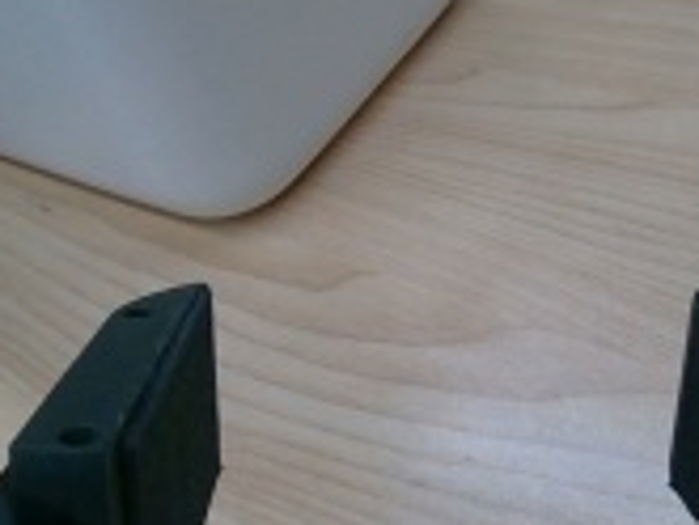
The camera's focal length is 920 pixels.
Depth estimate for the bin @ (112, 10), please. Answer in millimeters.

I'd estimate 243 mm.

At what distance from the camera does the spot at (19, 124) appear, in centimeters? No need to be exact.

The camera is 33 cm from the spot at (19, 124).

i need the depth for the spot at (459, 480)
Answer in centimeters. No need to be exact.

Depth: 23 cm.

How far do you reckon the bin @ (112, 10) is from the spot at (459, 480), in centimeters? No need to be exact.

Just about 15 cm.

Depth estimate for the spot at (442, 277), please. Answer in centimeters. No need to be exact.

It's about 27 cm away.

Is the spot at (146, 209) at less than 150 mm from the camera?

No

